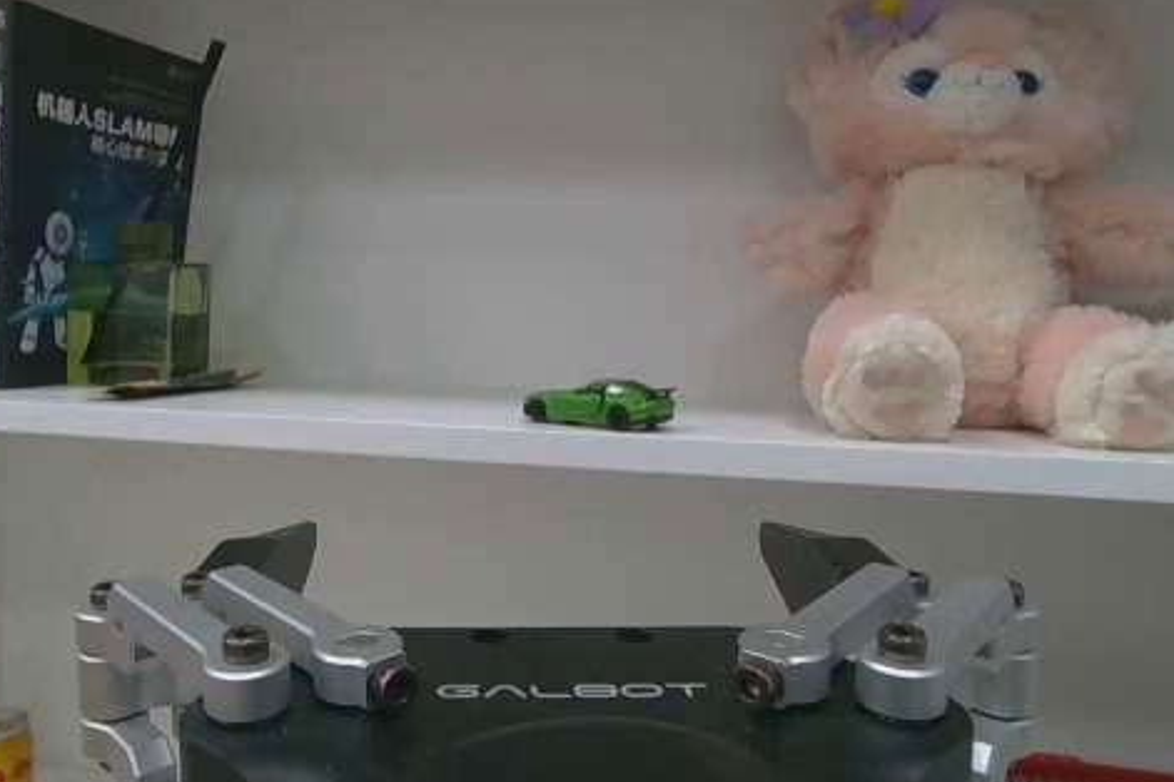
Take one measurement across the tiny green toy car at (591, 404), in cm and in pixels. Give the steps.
True size: about 7.9 cm
Edges: (524, 404), (674, 404)
Apparent size = 674 - 524 = 150 px
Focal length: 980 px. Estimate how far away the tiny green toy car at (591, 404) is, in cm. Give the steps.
Depth = focal length * true size / apparent size = 980 * 7.9 / 150 = 51.6 cm
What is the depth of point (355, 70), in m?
0.768
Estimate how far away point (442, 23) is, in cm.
74.8
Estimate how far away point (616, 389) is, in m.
0.499
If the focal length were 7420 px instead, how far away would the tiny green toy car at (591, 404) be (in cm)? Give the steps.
Depth = focal length * true size / apparent size = 7420 * 7.9 / 150 = 390.8 cm
